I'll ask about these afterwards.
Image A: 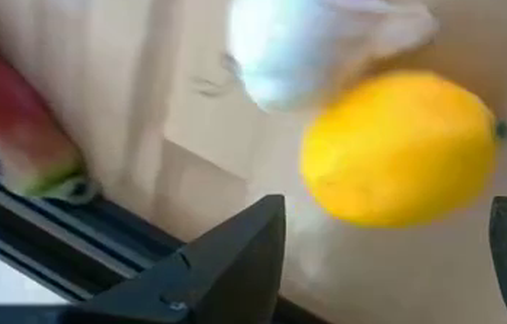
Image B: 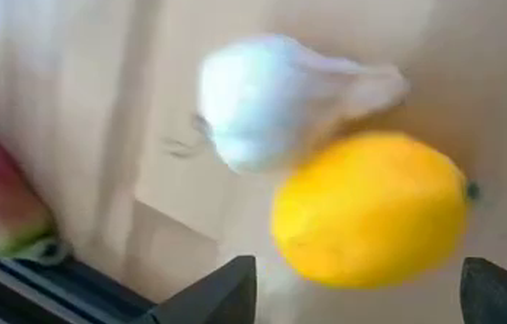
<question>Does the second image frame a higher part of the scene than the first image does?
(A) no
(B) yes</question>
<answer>B</answer>
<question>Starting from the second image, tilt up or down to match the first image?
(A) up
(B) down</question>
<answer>B</answer>
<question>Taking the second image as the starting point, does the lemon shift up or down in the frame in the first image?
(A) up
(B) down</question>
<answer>A</answer>
